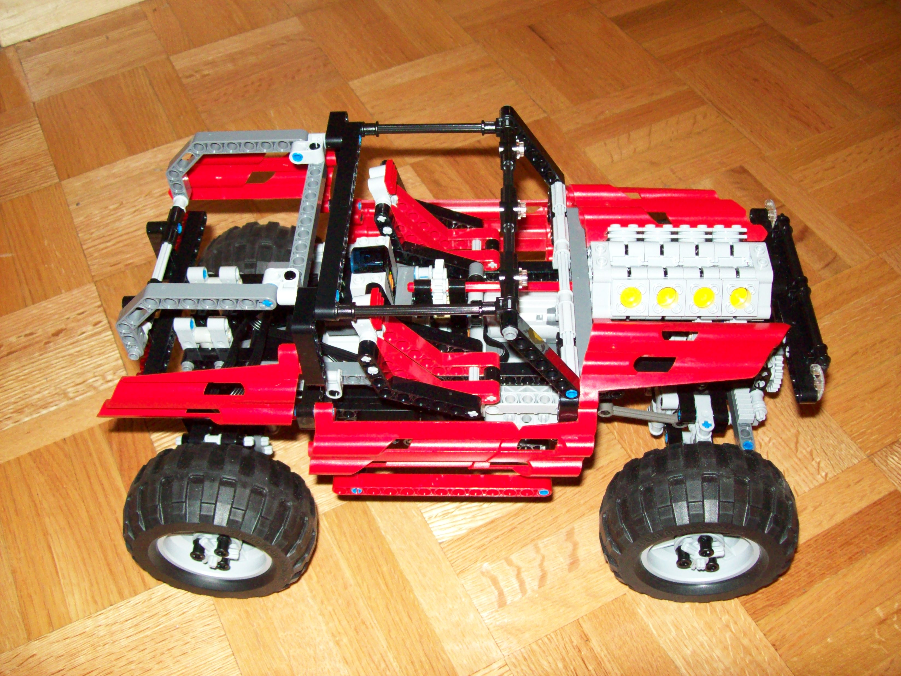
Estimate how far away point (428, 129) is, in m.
0.436
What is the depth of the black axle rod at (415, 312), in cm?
37.0
